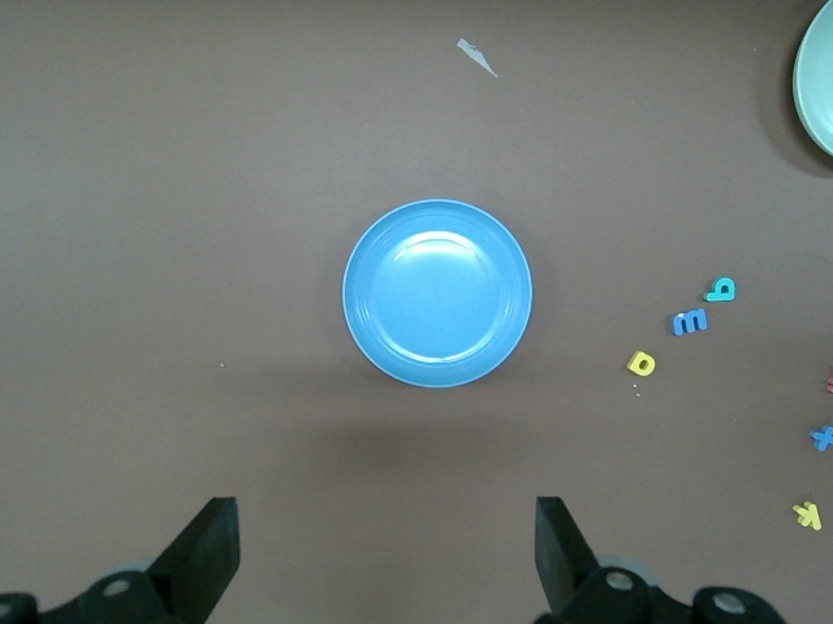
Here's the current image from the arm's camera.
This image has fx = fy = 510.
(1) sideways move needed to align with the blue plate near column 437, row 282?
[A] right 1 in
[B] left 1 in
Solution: [A]
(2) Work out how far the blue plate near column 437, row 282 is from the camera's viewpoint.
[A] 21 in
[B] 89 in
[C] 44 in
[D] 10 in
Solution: [A]
